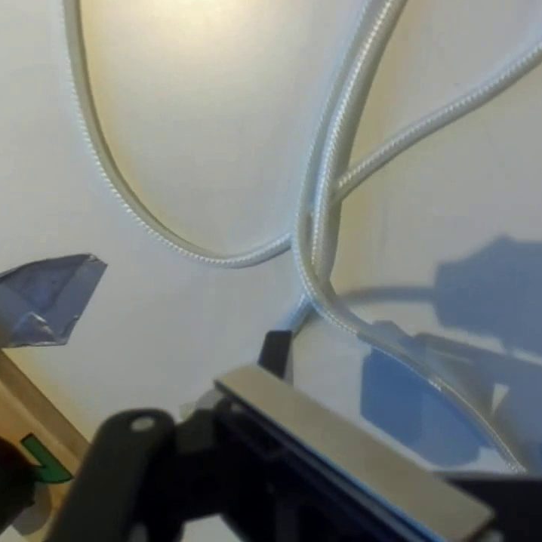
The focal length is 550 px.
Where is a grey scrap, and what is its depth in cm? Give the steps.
Location: (41, 301)
Edges: (32, 262), (47, 345)
Span in the image = √((47 − 32)² + (345 − 262)²) = 84 px
Physical span ≈ 3.9 cm
Distance from the camera = focal length × physical span / span in the image = 550 × 3.9 / 84 = 25.5 cm
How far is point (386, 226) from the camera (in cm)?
22.7
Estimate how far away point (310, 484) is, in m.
0.09
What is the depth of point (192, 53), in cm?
21.3
